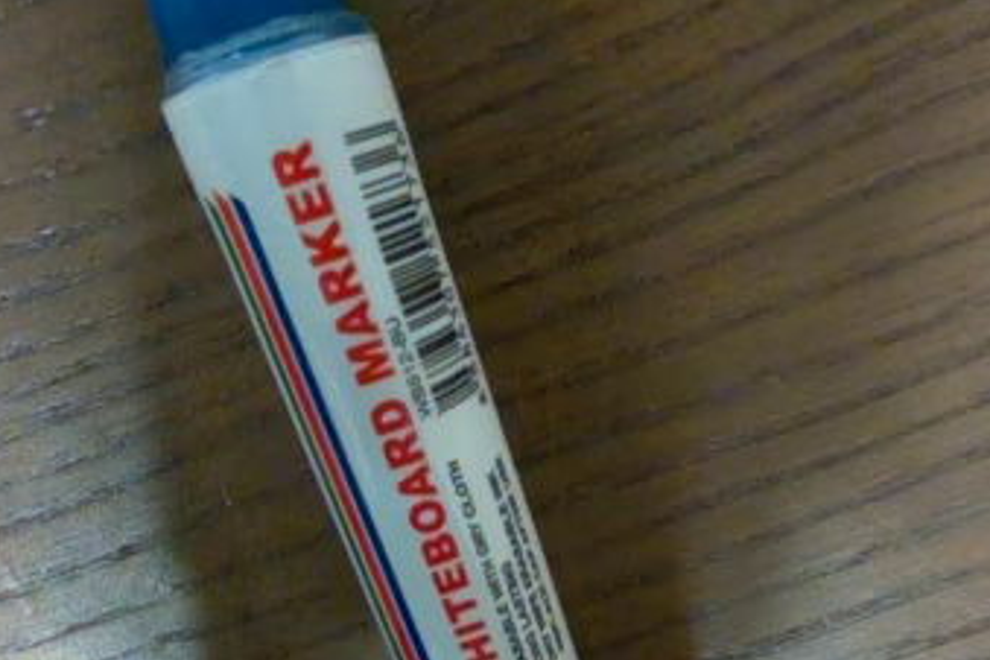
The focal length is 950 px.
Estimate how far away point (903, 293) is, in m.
0.082
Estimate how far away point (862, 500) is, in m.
0.088
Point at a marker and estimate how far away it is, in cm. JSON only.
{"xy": [281, 115], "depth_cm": 6.4}
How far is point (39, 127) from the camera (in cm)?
7.6
